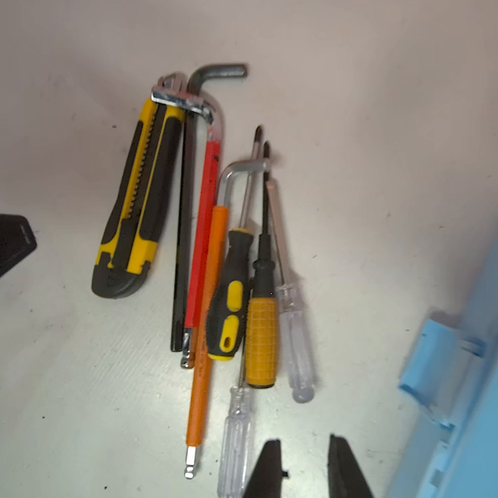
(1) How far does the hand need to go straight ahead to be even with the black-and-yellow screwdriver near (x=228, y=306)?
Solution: roughly 0.129 m
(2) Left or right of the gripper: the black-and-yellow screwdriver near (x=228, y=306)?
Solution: left
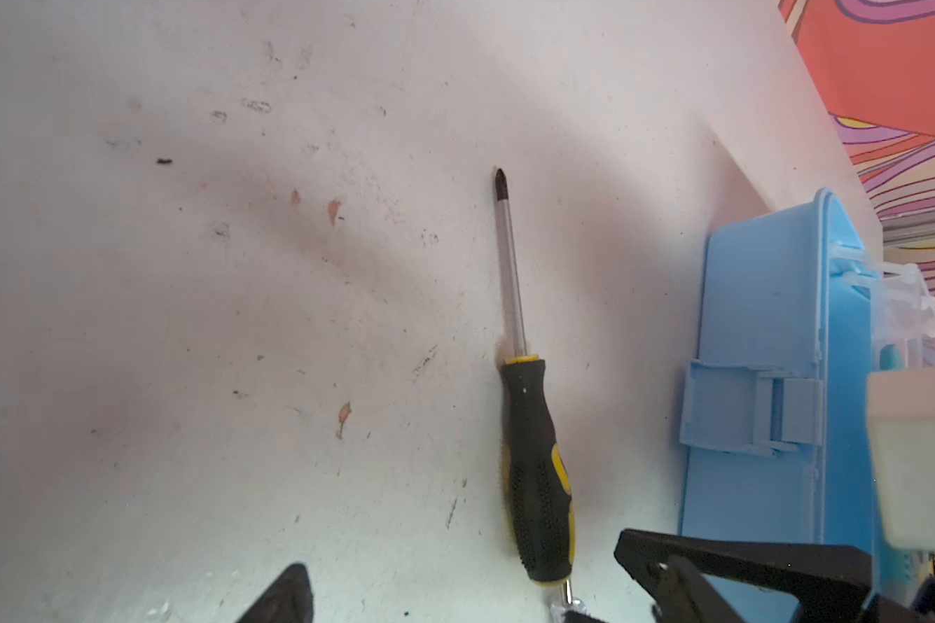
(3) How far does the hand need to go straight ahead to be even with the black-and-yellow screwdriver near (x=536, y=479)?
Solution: roughly 0.075 m
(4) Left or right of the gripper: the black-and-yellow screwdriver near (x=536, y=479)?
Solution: right
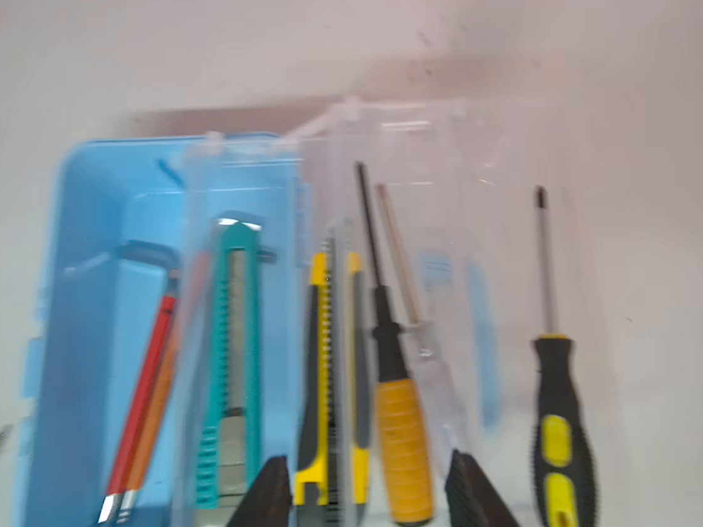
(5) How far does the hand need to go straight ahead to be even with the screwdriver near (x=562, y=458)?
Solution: roughly 0.058 m
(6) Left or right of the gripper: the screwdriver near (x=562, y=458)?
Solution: right
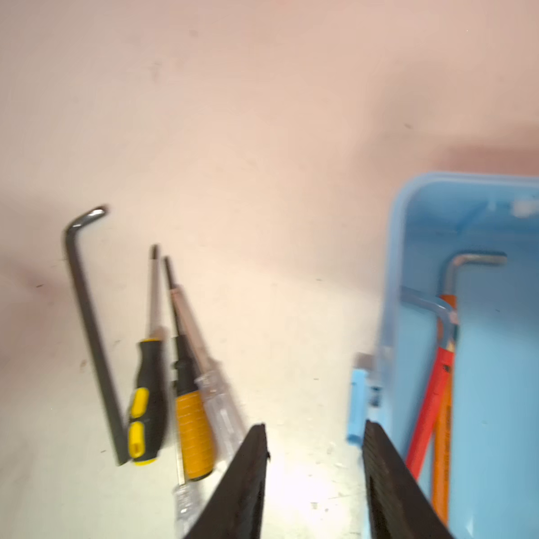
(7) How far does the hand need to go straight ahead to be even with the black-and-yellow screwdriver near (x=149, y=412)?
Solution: roughly 0.092 m
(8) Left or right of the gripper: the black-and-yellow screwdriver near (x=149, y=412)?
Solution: left
